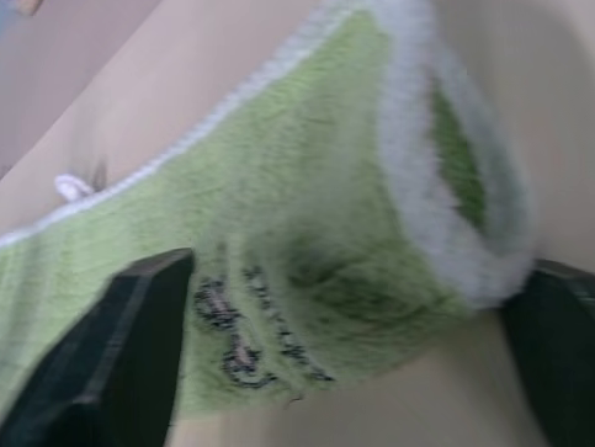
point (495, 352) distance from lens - 0.09 meters
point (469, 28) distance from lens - 0.12 meters
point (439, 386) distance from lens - 0.09 meters
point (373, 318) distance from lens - 0.09 meters
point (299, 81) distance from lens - 0.13 meters
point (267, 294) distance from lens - 0.10 meters
